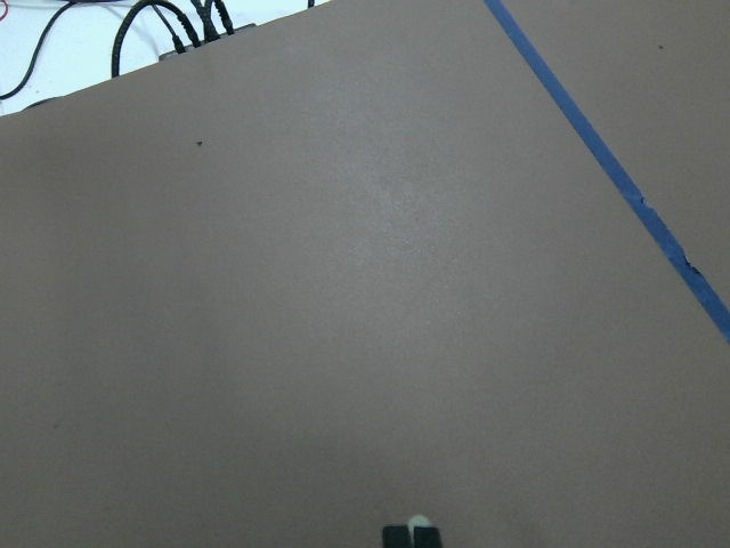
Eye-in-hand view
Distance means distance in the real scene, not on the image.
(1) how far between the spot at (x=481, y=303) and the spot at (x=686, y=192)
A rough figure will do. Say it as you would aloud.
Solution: thirteen centimetres
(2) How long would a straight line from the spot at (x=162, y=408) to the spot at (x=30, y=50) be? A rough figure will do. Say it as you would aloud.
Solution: forty-five centimetres
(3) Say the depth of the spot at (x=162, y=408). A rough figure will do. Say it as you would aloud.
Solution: twenty-six centimetres
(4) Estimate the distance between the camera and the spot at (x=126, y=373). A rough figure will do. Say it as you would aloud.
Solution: twenty-seven centimetres
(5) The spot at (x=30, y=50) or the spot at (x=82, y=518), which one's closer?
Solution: the spot at (x=82, y=518)
